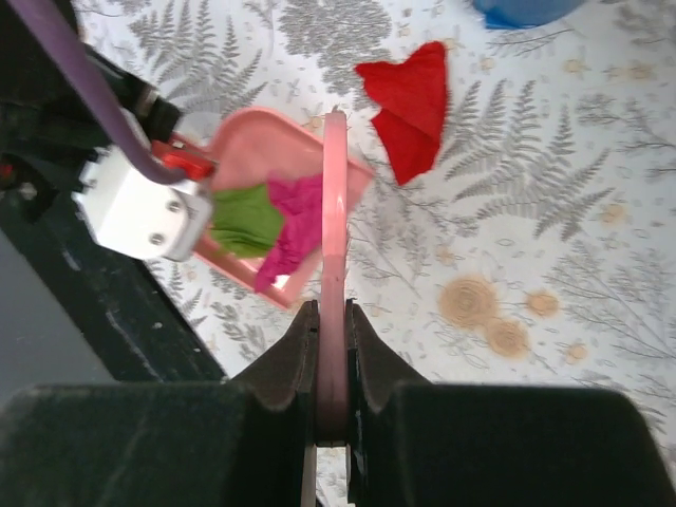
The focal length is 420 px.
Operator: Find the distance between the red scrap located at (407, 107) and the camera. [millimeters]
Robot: About 322 millimeters from the camera.
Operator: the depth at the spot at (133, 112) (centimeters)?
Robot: About 22.5 centimeters from the camera.
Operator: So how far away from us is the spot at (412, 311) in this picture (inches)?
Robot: Approximately 13.8 inches.
